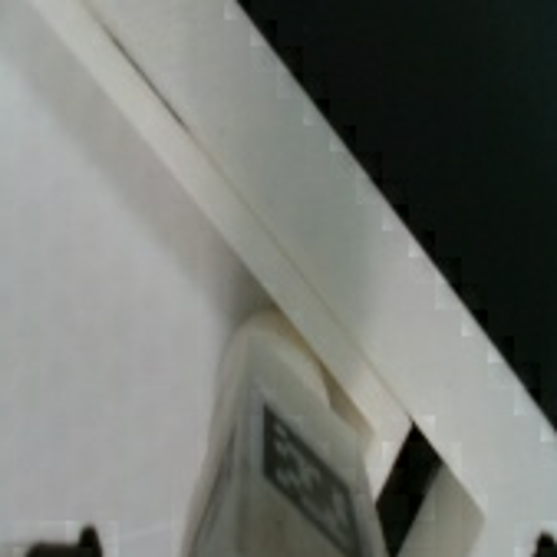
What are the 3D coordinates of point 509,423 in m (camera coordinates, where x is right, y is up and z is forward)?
(0.058, -0.021, 0.131)

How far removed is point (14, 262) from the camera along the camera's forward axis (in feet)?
0.49

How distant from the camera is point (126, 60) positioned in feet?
0.40

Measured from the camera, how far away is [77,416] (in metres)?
0.15

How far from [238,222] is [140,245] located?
0.04 metres

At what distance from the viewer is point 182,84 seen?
0.12 m

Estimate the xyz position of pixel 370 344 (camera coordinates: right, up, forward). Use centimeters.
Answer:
(2.3, -0.9, 12.8)

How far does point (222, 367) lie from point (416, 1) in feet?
0.26

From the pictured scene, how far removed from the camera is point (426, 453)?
154 mm

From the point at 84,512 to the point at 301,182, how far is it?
0.290 ft

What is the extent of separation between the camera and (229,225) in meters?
0.13

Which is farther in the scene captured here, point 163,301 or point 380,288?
point 163,301

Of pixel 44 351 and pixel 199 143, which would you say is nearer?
pixel 199 143

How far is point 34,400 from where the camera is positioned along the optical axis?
15.3cm

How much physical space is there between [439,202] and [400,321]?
0.04 metres

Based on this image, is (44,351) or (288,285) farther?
(44,351)

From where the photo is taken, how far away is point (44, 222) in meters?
0.15

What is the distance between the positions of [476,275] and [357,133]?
43 mm

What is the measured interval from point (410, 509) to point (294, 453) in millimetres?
72

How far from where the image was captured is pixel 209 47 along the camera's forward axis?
0.12m

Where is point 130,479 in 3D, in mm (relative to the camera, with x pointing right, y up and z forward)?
(-44, -34, 156)
